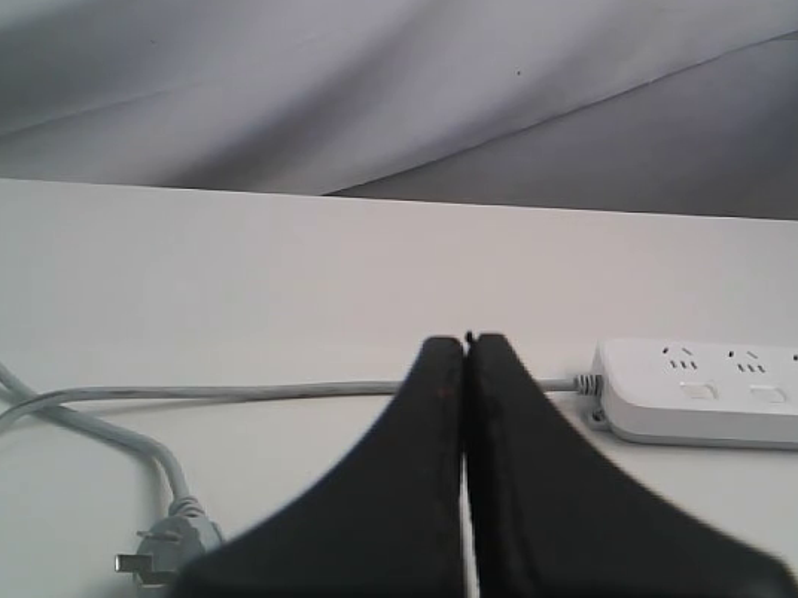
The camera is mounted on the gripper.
From the camera, how far is the power strip at [670, 393]? -> 416mm
